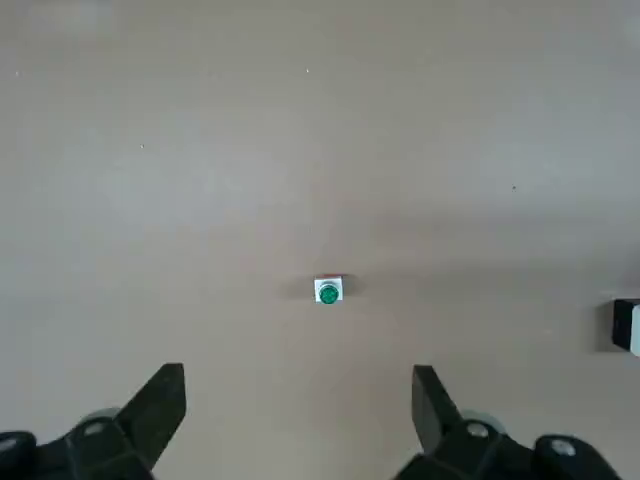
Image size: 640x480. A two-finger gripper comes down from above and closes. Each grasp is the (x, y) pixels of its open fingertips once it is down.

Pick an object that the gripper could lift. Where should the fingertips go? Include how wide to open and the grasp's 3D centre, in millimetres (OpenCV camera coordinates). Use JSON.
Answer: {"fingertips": [[328, 265], [330, 311]], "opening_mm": 63, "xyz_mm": [10, 58, 524]}

